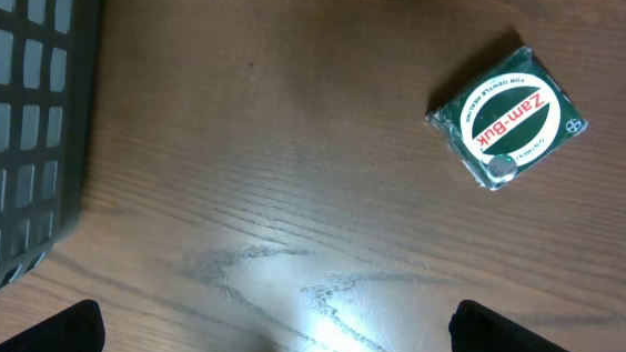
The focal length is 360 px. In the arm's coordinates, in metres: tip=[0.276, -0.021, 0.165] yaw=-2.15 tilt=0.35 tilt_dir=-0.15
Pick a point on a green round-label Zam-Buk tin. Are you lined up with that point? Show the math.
Green round-label Zam-Buk tin: pixel (511, 118)
Going straight down, the gripper lands at: (307, 207)
Offset right in the picture ≈ 0.123 m
Offset up in the picture ≈ 0.065 m
Picture right, in the arm's axes = (cos(yaw), sin(yaw)) = (cos(-2.15), sin(-2.15)) = (-0.547, -0.837)
Picture up, in the arm's axes = (-sin(yaw), cos(yaw)) = (0.837, -0.547)
Move = offset right × picture right + offset up × picture up = 0.123 × (-0.547, -0.837) + 0.065 × (0.837, -0.547) = (-0.013, -0.139) m
Target = tip + move = (0.276, -0.021) + (-0.013, -0.139) = (0.263, -0.160) m
Distance to move = √((-0.013)² + (-0.139)²) = 0.140 m
Lined up (within 0.02 m)? 0.140 ≥ 0.02, so no
